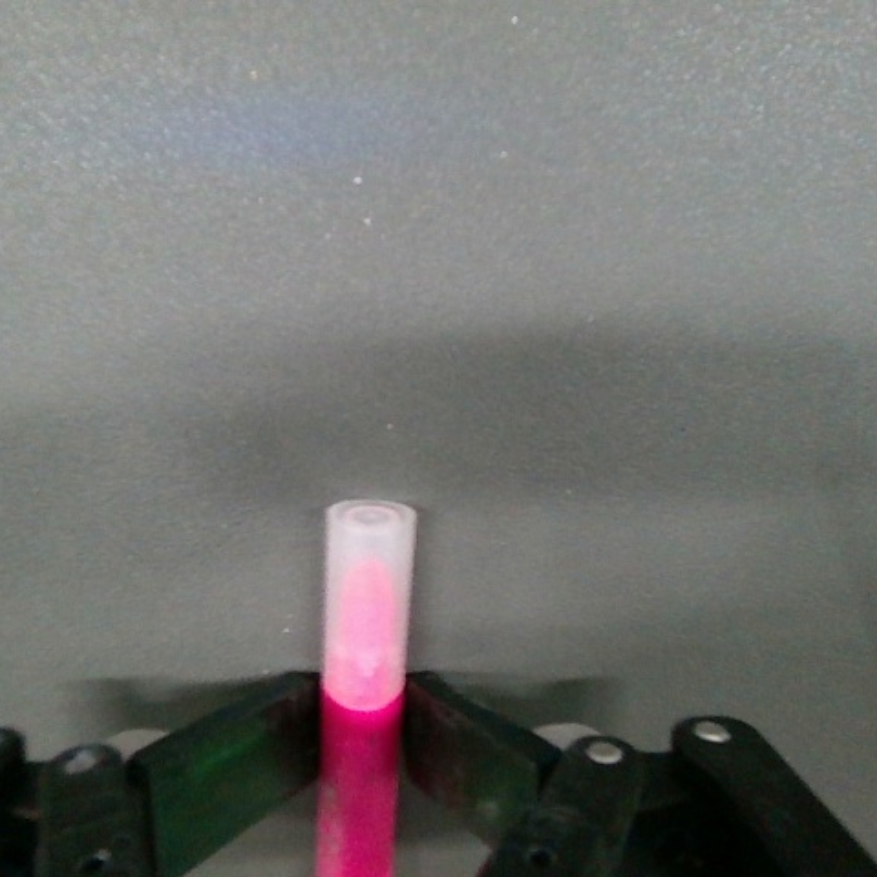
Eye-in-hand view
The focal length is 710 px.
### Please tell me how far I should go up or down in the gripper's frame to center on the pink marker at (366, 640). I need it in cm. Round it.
up 3

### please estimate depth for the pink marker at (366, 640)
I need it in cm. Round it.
12

